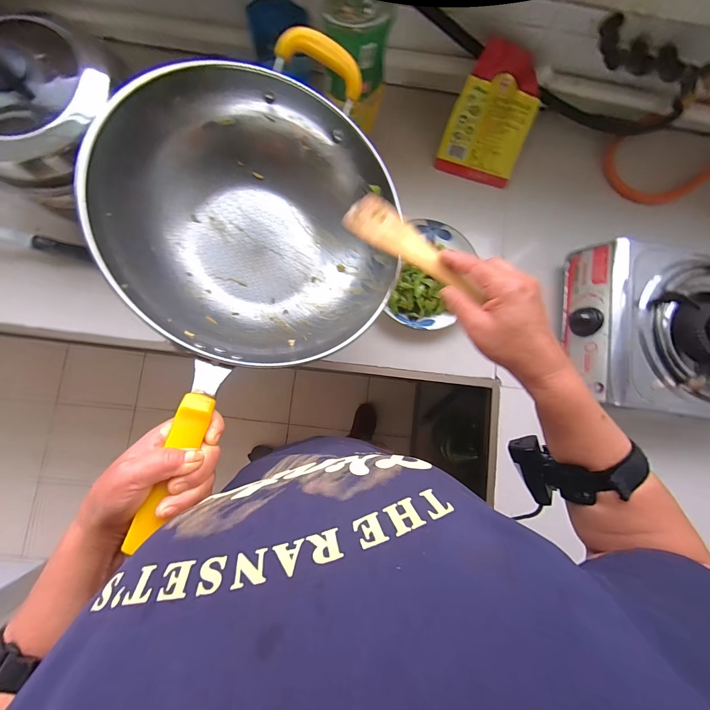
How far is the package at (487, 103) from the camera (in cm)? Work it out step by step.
Edges: (522, 47), (466, 178)
True size ≈ 26.2 cm
Size in pixels = √((522 - 466)² + (178 - 47)²) = 142 px
Focal length ≈ 330 px
Distance from the camera = focal length · true size / size in pixels = 330 · 26.2 / 142 = 60.9 cm
